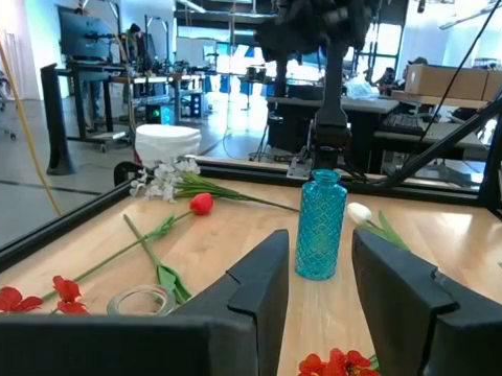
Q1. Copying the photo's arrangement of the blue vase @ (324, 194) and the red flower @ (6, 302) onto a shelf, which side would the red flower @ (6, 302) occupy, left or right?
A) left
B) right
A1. A)

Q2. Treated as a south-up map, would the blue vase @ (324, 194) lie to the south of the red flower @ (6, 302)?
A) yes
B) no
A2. A)

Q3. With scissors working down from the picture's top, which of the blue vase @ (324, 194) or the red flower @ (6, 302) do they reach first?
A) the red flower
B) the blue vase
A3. B)

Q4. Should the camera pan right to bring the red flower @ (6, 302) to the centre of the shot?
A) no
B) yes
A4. A)

